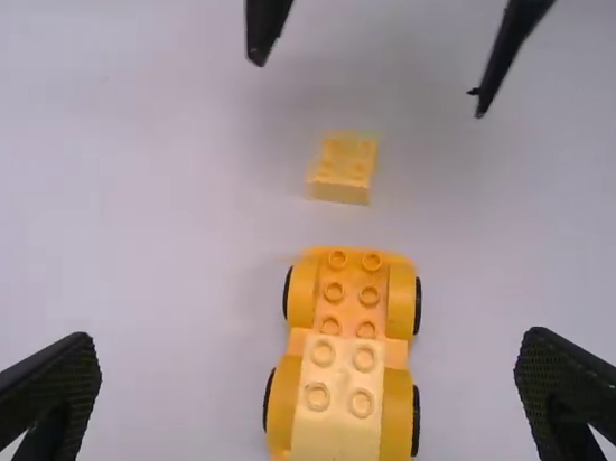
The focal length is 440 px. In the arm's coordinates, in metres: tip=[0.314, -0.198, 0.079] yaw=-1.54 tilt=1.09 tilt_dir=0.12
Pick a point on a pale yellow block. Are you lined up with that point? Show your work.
Pale yellow block: pixel (338, 407)
Spot straight below the gripper: (344, 417)
Offset right in the image: about -0.002 m
Offset up in the image: about 0.003 m
Image right, in the arm's axes = (cos(yaw), sin(yaw)) = (cos(-1.54), sin(-1.54)) = (0.031, -1.000)
Image up, in the arm's axes = (-sin(yaw), cos(yaw)) = (1.000, 0.031)
Move = offset right * image right + offset up * image up = -0.002 * (0.031, -1.000) + 0.003 * (1.000, 0.031) = (0.003, 0.002) m
Goal = tip + move = (0.314, -0.198) + (0.003, 0.002) = (0.317, -0.196) m
Length of the move = sqrt(0.003^2 + 0.002^2) = 0.004 m
Lined up (within 0.02 m)? 0.004 < 0.02, so yes
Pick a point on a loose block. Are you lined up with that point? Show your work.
Loose block: pixel (343, 167)
Spot straight below the gripper: (344, 417)
Offset right in the image: about 0.005 m
Offset up in the image: about 0.133 m
Image right, in the arm's axes = (cos(yaw), sin(yaw)) = (cos(-1.54), sin(-1.54)) = (0.031, -1.000)
Image up, in the arm's axes = (-sin(yaw), cos(yaw)) = (1.000, 0.031)
Move = offset right * image right + offset up * image up = 0.005 * (0.031, -1.000) + 0.133 * (1.000, 0.031) = (0.133, -0.001) m
Goal = tip + move = (0.314, -0.198) + (0.133, -0.001) = (0.447, -0.199) m
Length of the move = sqrt(0.133^2 + (-0.001)^2) = 0.133 m
Lined up (within 0.02 m)? 0.133 >= 0.02, so no
